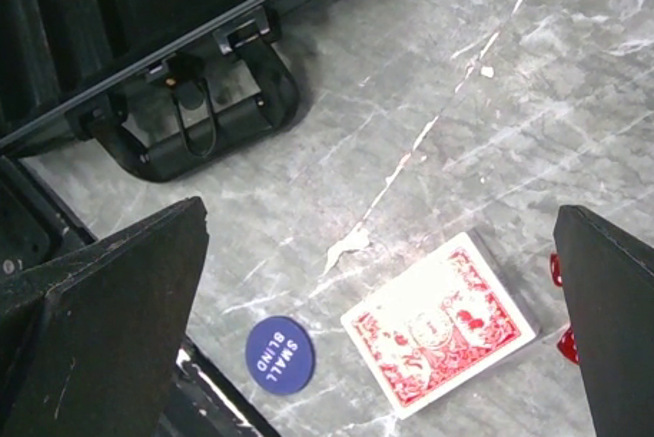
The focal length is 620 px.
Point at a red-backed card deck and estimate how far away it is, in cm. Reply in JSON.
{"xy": [438, 323], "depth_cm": 33.5}
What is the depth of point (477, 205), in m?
0.35
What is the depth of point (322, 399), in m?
0.38
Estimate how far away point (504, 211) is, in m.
0.34
